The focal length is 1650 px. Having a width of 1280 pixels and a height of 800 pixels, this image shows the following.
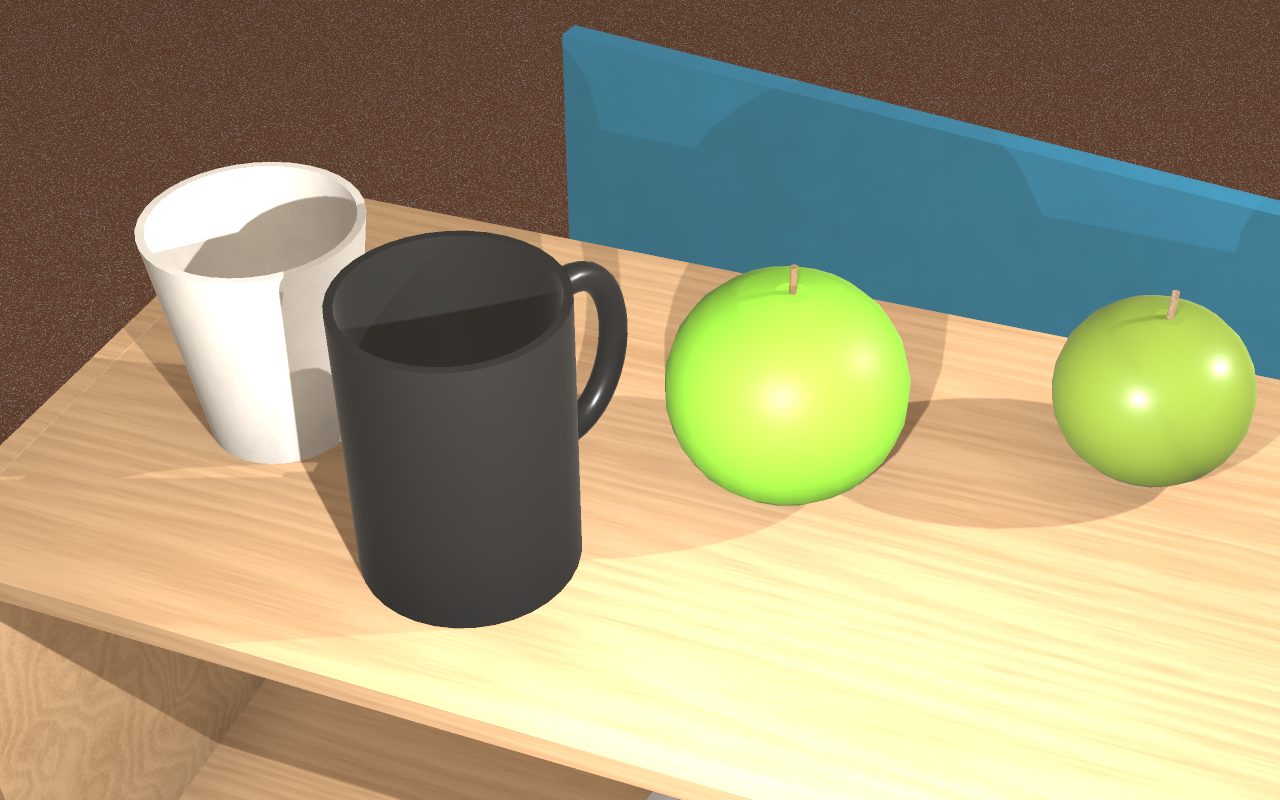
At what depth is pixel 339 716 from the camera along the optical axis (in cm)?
79.8

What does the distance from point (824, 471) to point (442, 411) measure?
133 millimetres

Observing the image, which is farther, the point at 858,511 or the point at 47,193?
the point at 47,193

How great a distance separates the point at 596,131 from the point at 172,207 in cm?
82.4

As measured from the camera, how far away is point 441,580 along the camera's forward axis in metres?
0.51

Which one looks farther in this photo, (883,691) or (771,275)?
(771,275)

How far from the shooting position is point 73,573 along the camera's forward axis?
54.6cm

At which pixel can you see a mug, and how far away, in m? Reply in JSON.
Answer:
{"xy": [471, 434], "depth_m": 0.478}

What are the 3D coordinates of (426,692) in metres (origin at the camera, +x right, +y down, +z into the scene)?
(-0.065, 0.089, 0.505)

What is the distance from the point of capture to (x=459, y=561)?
50.8 centimetres

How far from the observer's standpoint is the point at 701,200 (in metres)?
1.36

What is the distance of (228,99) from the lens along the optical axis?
3.50 meters

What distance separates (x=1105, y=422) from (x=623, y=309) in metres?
0.17

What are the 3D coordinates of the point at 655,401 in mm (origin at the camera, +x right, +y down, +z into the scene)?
(6, 1, 617)

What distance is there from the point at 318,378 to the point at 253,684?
0.949 feet

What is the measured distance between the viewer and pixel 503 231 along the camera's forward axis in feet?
2.33

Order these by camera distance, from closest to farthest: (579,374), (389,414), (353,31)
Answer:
1. (389,414)
2. (579,374)
3. (353,31)

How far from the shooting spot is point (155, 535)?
56.0 centimetres
